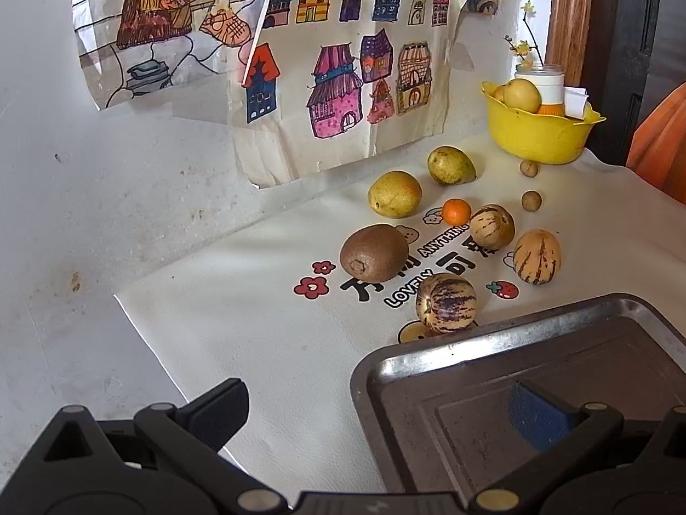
Input: Want the striped melon-like fruit at <537, 251> closer to the image centre? Push it from which side, right or left?
Output: right
Input: If the striped melon-like fruit at <537, 251> were nudged slightly leftward in the image, would it get farther sideways from the kiwi at <375, 251>?
Output: no
